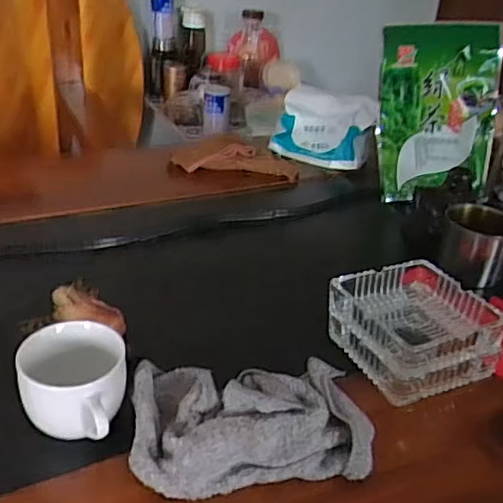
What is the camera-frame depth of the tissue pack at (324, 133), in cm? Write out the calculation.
Opposite edges: (277, 124), (367, 149)
Actual span across the view ≈ 15.4 cm
Span in pixels = √((367 - 277)² + (149 - 124)²) = 93 px
Focal length ≈ 600 px
Distance from the camera = focal length · actual span / span in pixels = 600 · 15.4 / 93 = 99.4 cm
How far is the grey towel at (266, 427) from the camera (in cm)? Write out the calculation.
Opposite edges: (134, 430), (375, 429)
Actual span across the view ≈ 18.6 cm
Span in pixels = √((375 - 134)² + (430 - 429)²) = 241 px
Distance from the camera = focal length · actual span / span in pixels = 600 · 18.6 / 241 = 46.3 cm
